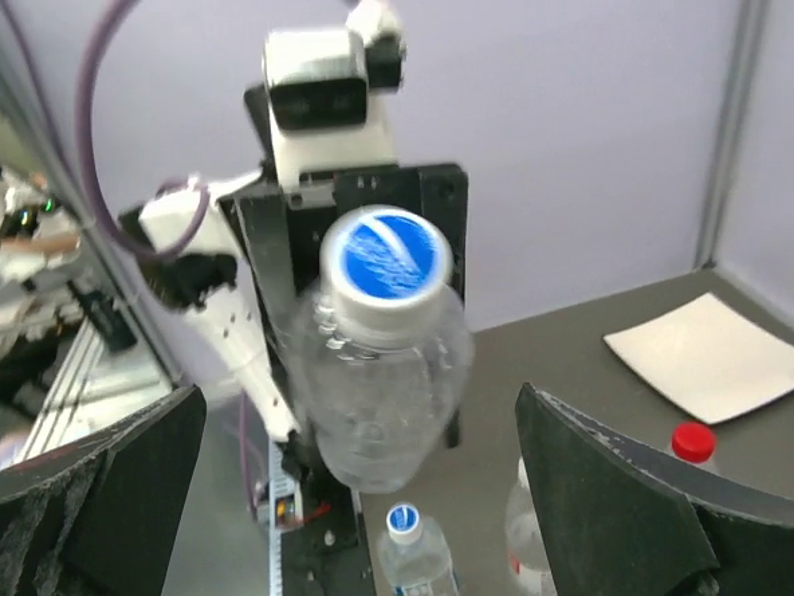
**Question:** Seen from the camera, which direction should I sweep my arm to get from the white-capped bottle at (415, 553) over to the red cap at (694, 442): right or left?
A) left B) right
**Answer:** B

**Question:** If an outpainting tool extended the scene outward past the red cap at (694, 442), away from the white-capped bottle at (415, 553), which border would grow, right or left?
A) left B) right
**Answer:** B

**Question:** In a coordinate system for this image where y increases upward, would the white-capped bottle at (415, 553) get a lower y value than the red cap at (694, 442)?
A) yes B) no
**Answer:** A

